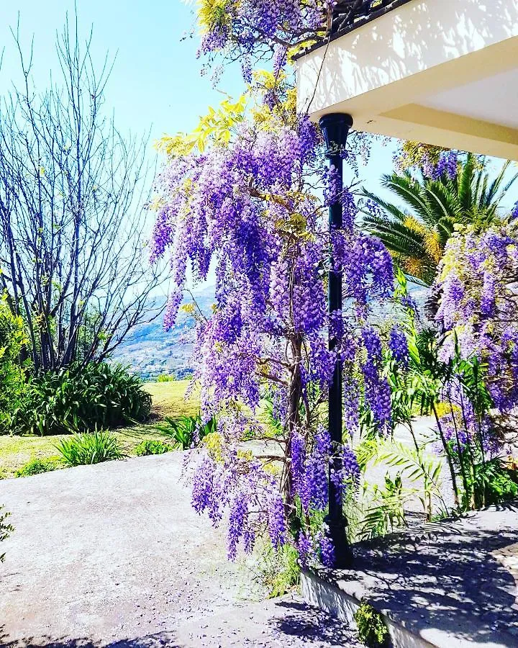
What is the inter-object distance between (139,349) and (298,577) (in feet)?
23.0

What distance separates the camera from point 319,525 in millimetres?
2977

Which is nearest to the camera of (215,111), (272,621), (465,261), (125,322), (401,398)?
(272,621)

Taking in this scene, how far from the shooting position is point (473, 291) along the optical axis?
4477 mm

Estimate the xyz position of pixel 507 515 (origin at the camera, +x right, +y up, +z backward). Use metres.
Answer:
(1.49, -1.15, -3.58)

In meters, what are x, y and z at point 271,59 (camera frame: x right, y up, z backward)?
(0.07, 1.52, -3.43)

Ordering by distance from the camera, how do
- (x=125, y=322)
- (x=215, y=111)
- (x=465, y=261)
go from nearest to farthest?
1. (x=215, y=111)
2. (x=465, y=261)
3. (x=125, y=322)

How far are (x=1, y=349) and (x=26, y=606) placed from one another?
131 centimetres

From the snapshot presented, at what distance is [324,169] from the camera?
3061 millimetres

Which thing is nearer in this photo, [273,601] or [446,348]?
[273,601]

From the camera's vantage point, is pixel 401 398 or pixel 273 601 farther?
pixel 401 398

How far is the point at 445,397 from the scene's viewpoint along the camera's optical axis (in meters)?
4.25

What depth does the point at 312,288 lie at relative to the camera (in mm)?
2840

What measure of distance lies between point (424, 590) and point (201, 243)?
6.14ft

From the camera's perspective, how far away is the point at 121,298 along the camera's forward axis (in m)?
9.35

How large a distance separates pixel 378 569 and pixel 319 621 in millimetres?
393

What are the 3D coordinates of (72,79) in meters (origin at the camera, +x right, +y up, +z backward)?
(-2.82, 3.69, -8.98)

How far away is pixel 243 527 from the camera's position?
283 centimetres

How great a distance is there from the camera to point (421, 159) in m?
7.26

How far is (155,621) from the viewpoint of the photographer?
279 cm

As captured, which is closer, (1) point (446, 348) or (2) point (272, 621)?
(2) point (272, 621)

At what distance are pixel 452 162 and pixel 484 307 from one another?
1.27 metres

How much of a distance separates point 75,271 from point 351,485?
22.2 ft
